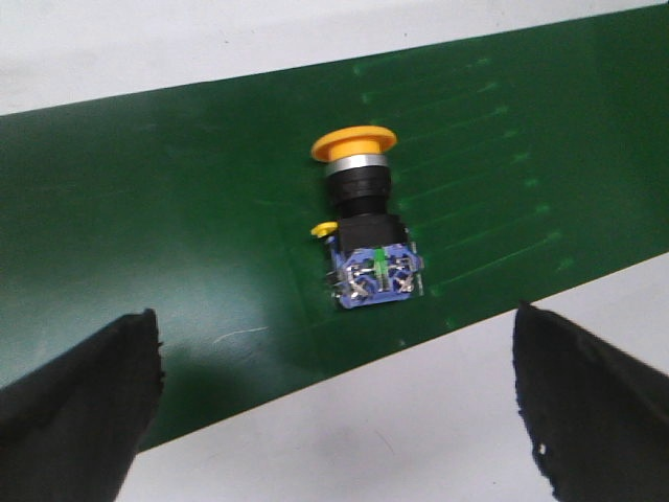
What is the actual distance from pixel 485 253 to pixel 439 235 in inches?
1.03

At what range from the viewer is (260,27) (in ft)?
0.887

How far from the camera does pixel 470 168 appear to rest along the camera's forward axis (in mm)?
274

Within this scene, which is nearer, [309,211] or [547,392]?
[547,392]

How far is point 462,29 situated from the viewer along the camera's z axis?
0.295 m

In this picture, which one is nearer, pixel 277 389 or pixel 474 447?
pixel 277 389

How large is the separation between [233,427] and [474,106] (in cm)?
20.4

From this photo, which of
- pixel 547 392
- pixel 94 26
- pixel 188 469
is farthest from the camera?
pixel 94 26

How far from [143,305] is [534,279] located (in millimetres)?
191

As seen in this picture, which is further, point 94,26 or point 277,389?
point 94,26

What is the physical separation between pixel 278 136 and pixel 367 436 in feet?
0.489

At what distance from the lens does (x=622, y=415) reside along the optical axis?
0.234ft

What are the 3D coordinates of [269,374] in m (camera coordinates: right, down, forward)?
(-0.029, 0.064, 0.223)

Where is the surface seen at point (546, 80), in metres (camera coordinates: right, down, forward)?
(0.121, -0.085, 0.297)

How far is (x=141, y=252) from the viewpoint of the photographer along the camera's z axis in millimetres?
222

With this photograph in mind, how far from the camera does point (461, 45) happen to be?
0.952ft

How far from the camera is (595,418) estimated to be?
3.04 inches

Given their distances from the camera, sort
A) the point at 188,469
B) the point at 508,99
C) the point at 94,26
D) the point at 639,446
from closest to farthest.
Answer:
the point at 639,446
the point at 188,469
the point at 94,26
the point at 508,99

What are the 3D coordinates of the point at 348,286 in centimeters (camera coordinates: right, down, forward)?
(0.6, 2.6, 23.1)

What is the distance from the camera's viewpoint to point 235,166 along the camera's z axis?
0.242 meters

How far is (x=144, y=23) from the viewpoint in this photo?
0.258 m

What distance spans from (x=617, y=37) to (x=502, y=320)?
7.58 inches

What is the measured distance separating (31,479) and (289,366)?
167mm
